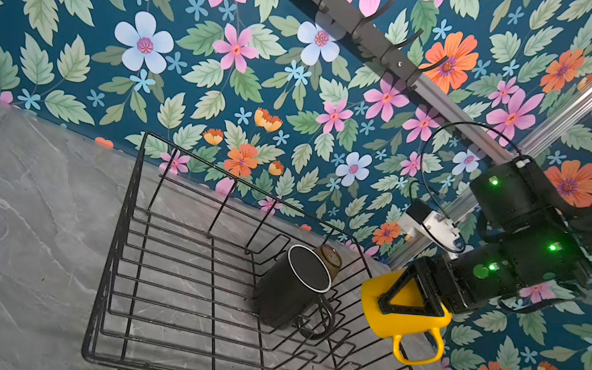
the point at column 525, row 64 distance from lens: 29.5 inches.
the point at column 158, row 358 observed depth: 14.5 inches.
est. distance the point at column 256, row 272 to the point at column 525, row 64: 26.8 inches.
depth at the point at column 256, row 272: 23.3 inches.
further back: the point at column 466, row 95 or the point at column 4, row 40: The point at column 466, row 95.
